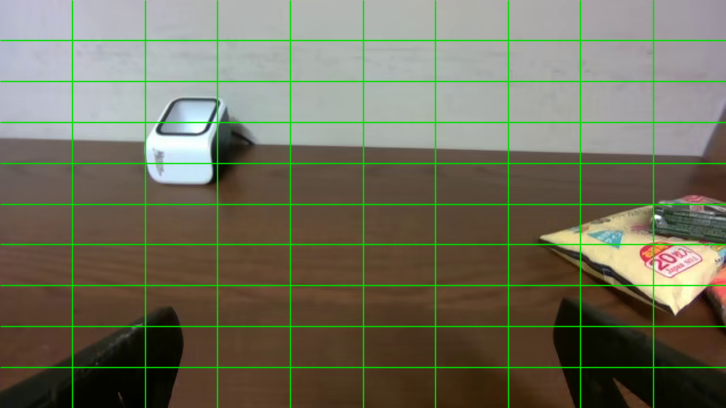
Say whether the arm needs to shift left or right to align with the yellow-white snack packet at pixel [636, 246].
right
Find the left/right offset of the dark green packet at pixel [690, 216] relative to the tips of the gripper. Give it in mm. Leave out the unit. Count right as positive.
+289
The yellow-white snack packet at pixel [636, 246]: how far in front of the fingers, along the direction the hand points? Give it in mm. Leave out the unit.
206
